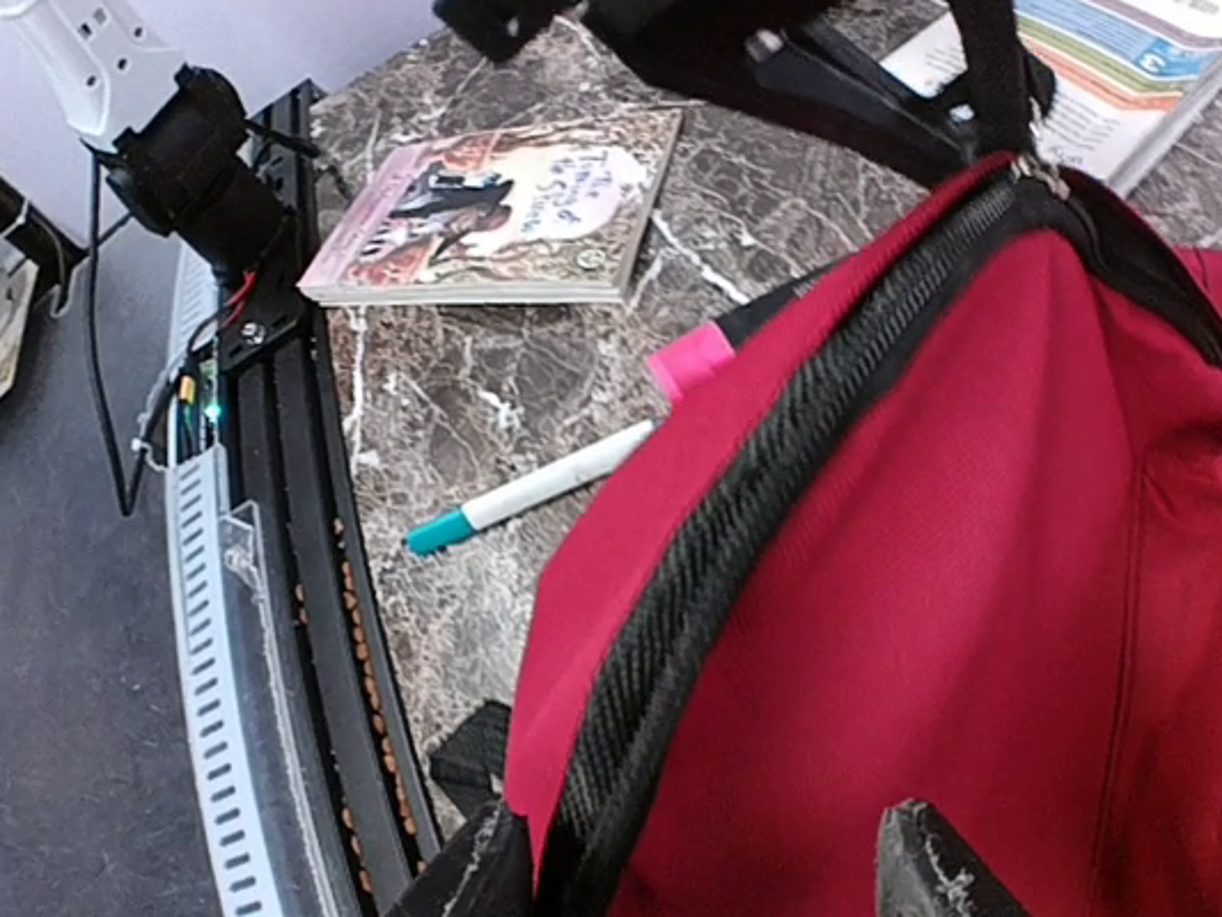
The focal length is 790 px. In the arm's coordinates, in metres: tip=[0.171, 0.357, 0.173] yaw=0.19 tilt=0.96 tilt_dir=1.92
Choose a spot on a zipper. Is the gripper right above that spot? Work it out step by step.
Zipper: at (723, 512)
Where the gripper would land: (731, 839)
Error right in the image ≈ 0.008 m
Error up in the image ≈ 0.039 m
Image right, in the arm's axes = (cos(yaw), sin(yaw)) = (cos(0.19), sin(0.19)) = (0.982, 0.189)
Image up, in the arm's axes = (-sin(yaw), cos(yaw)) = (-0.189, 0.982)
Move = error right × image right + error up × image up = 0.008 × (0.982, 0.189) + 0.039 × (-0.189, 0.982) = (0.000, 0.040) m
Goal = tip + move = (0.171, 0.357) + (0.000, 0.040) = (0.171, 0.397) m
Distance to move = √(0.000² + 0.040²) = 0.040 m
Lined up (within 0.02 m)? 0.040 ≥ 0.02, so no
